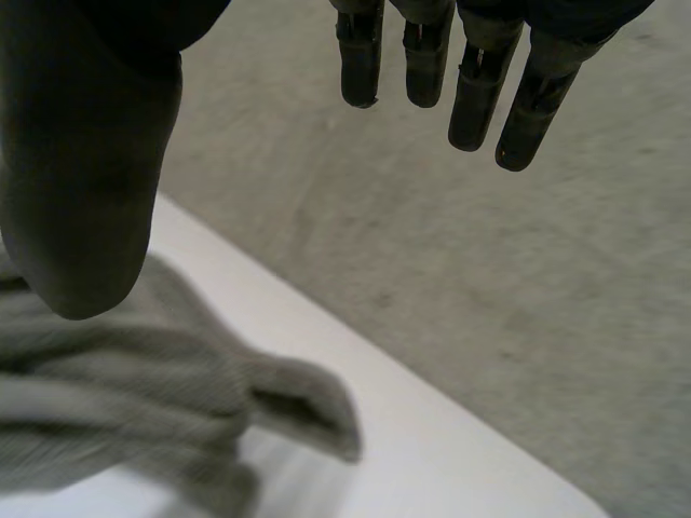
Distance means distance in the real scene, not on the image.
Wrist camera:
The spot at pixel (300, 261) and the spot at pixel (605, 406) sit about 508 mm from each other.
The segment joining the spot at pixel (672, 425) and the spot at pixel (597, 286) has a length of 214 mm.
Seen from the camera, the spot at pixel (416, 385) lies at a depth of 647 mm.
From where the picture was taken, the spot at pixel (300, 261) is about 727 mm away.
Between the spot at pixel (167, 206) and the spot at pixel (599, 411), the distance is 764 mm.
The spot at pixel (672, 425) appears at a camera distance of 581 mm.
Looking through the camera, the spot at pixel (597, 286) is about 594 mm away.
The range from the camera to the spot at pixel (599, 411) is 607 mm.
